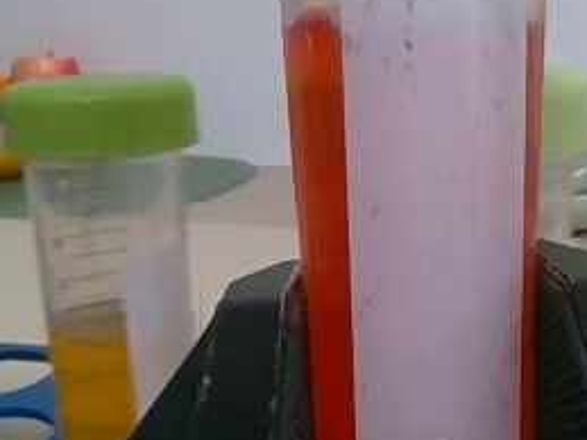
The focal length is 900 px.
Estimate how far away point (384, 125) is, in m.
0.08
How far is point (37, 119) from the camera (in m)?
0.15
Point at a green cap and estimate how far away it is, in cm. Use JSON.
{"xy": [96, 116], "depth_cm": 14.8}
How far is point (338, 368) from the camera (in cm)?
9.1
